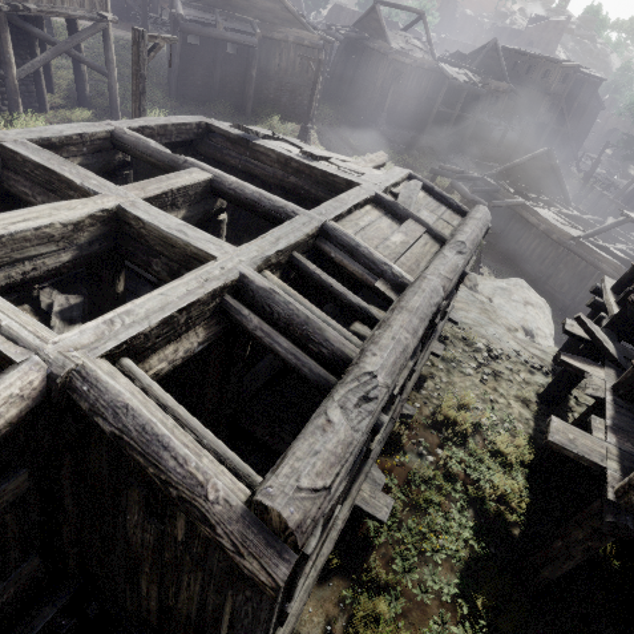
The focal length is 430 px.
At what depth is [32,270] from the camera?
200 inches

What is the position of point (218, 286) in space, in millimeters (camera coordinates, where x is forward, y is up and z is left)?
(4839, 363, 1120)

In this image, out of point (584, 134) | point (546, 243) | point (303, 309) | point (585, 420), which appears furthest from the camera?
point (584, 134)

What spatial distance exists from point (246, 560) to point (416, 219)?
677 centimetres

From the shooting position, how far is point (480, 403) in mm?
9863

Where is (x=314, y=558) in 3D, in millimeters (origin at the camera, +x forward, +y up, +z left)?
(4942, -2680, 29)

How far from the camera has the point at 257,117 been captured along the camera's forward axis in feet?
91.0

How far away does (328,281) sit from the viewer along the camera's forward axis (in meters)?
6.15

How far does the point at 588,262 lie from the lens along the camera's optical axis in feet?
76.7

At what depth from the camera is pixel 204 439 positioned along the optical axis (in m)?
3.75

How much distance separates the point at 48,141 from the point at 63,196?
1579 mm

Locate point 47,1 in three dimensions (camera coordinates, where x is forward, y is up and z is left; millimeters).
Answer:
(15559, 12040, 10293)

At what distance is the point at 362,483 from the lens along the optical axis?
22.7 feet

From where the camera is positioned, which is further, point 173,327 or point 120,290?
point 120,290

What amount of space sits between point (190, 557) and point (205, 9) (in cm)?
3003

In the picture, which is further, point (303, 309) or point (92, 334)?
point (303, 309)

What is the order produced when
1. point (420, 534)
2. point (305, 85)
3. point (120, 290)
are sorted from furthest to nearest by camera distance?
point (305, 85) > point (420, 534) > point (120, 290)

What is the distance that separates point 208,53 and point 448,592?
30.0 metres

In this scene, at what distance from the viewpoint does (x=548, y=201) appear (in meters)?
30.9

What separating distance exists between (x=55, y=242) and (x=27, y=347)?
223cm

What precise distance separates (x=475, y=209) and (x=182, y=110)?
21.7 metres

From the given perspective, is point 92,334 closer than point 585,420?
Yes

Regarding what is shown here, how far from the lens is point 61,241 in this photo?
5.26 meters
